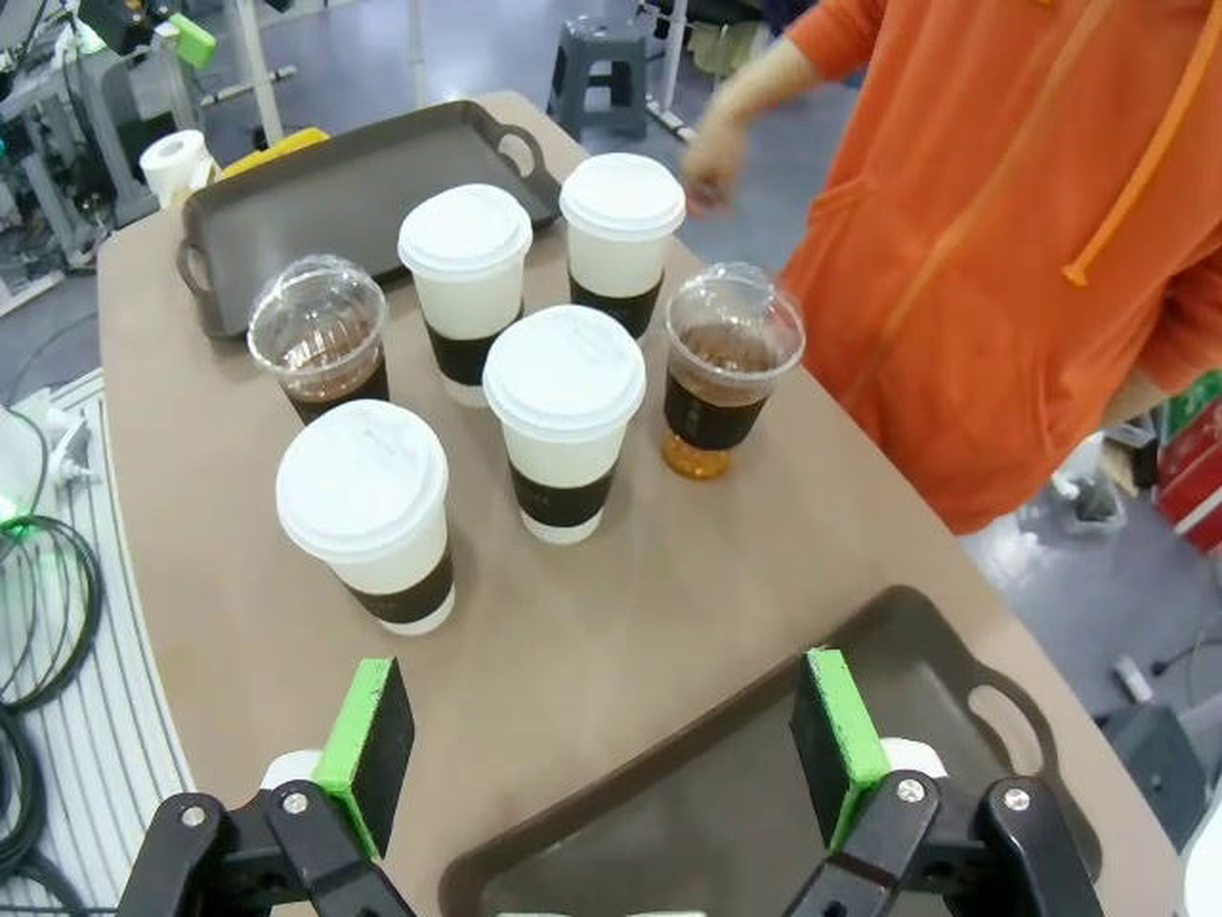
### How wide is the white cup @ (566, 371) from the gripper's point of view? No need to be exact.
approx. 8cm

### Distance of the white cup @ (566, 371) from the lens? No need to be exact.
approx. 37cm

